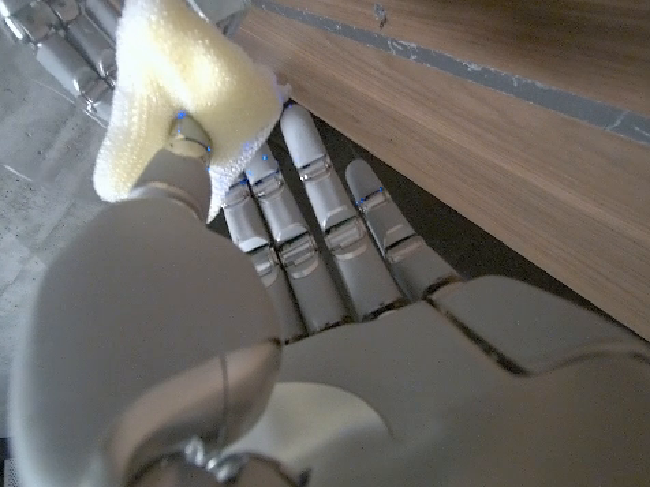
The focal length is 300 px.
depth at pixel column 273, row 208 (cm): 13
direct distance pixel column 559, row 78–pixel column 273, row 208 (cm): 19
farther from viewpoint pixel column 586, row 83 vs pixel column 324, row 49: pixel column 324, row 49
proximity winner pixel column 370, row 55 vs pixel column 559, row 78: pixel column 559, row 78
